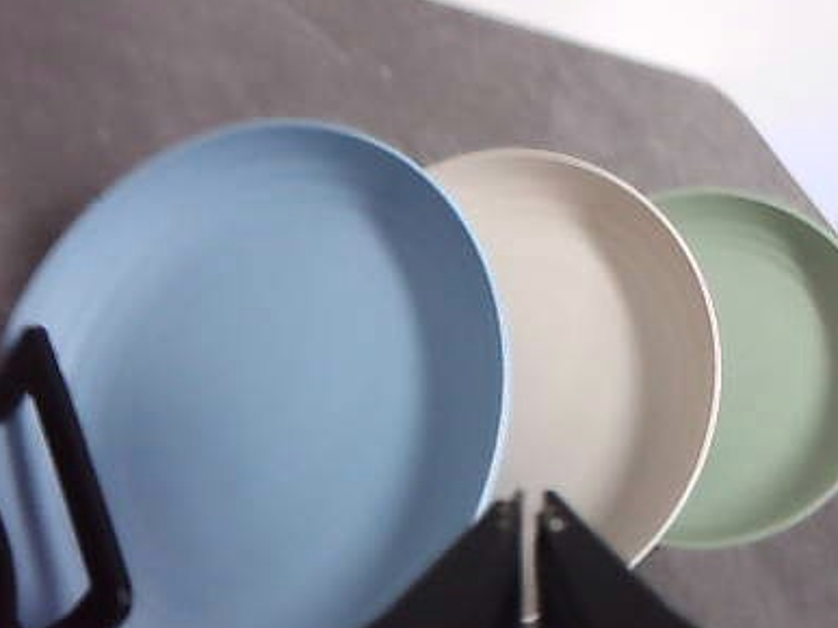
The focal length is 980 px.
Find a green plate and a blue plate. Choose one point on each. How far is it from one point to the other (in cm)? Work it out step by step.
Green plate: pixel (804, 341), depth ≈ 52.6 cm
Blue plate: pixel (269, 312), depth ≈ 36.2 cm
Offset across the image ≈ 24.3 cm
Depth offset = 52.6 − 36.2 = 16.4 cm
Straight-line distance = √(offset across the image² + depth offset²) = √(24.3² + 16.4²) = 29.3 cm
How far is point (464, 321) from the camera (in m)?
0.33
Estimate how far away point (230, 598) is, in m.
0.33
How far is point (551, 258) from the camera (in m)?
0.43
